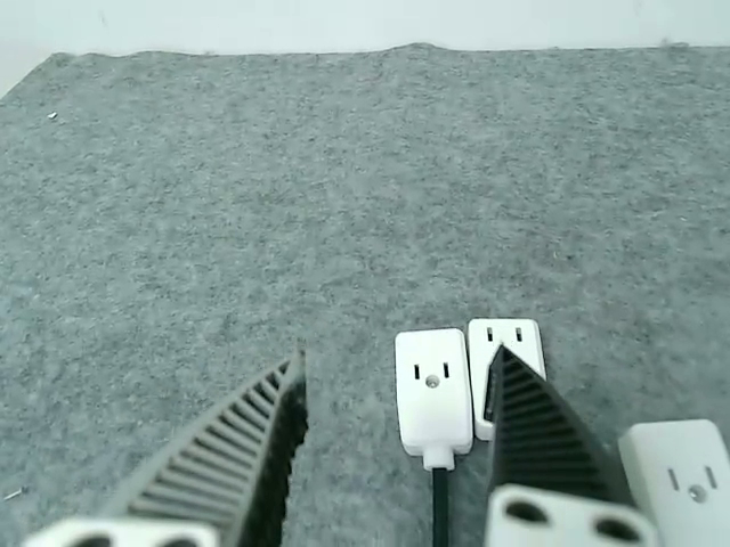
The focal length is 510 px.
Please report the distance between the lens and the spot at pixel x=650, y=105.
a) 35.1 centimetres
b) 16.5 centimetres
a)
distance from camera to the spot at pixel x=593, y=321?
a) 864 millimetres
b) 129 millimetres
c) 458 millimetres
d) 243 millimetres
d)
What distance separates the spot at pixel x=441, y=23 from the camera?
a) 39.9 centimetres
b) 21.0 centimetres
a)
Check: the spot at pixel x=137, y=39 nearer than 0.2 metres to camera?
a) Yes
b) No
b)
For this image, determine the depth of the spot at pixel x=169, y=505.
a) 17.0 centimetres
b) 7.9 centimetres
b)
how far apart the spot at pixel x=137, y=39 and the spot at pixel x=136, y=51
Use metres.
0.012 metres
